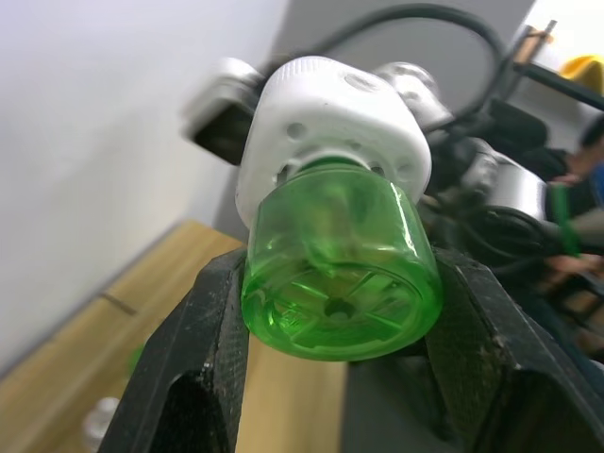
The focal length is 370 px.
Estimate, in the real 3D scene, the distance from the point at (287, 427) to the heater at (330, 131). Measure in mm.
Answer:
The 3D distance between the point at (287, 427) and the heater at (330, 131) comes to 327 millimeters.
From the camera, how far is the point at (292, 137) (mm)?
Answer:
The point at (292, 137) is at a depth of 109 millimeters.
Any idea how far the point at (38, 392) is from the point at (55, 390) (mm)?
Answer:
A string stretched from the point at (38, 392) to the point at (55, 390) would measure 11 millimeters.
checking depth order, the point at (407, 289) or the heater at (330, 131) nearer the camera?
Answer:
Of the point at (407, 289) and the heater at (330, 131), nearest the camera position is the point at (407, 289).
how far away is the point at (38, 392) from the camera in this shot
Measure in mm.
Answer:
The distance from the camera to the point at (38, 392) is 296 millimeters.
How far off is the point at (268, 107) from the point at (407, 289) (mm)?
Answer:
Between the point at (407, 289) and the point at (268, 107), the distance is 66 millimeters.
